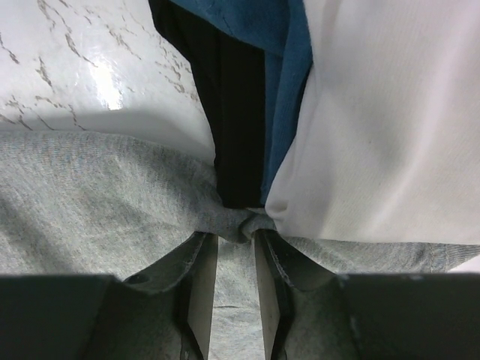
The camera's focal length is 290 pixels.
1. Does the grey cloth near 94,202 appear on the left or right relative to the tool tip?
Left
